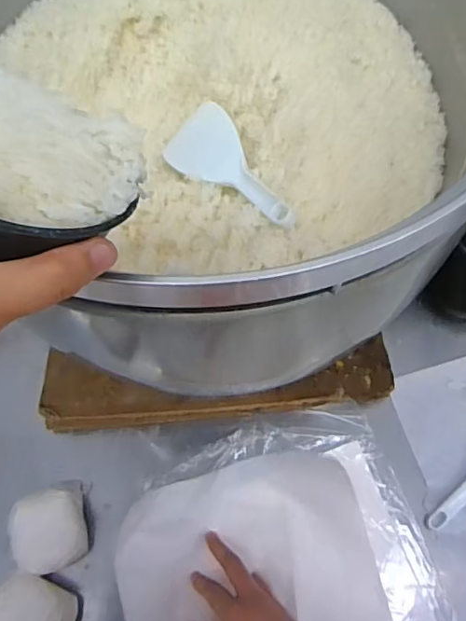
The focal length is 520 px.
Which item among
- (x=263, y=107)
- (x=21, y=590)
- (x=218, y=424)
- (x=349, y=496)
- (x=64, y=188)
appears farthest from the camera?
(x=218, y=424)

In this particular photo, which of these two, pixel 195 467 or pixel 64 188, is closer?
pixel 64 188

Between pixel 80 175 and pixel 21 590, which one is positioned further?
pixel 21 590

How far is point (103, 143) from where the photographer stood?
0.230 m

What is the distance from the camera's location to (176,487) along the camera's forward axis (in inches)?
22.55

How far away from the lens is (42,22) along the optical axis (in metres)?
0.489

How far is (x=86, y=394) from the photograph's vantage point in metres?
0.603

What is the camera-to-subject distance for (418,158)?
432mm

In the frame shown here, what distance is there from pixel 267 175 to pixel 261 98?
0.081 metres

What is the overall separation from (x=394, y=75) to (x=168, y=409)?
0.418 m

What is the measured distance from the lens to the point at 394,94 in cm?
45.4

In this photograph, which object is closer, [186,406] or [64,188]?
[64,188]

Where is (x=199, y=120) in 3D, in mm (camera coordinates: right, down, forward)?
(-30, -176, 488)

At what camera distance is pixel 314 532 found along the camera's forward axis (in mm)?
557

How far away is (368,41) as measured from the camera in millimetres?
476

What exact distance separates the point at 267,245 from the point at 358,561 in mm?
380

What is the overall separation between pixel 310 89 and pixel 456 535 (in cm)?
49.0

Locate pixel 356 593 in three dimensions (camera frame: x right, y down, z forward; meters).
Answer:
(0.130, 0.298, 0.534)

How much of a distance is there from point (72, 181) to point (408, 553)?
0.539m

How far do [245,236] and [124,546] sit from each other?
0.347 meters

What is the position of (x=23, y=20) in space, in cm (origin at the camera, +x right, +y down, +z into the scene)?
(-19.3, -26.7, 49.5)

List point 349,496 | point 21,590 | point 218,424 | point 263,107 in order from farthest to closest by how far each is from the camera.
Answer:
1. point 218,424
2. point 349,496
3. point 21,590
4. point 263,107

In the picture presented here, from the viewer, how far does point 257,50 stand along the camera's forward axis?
0.459m
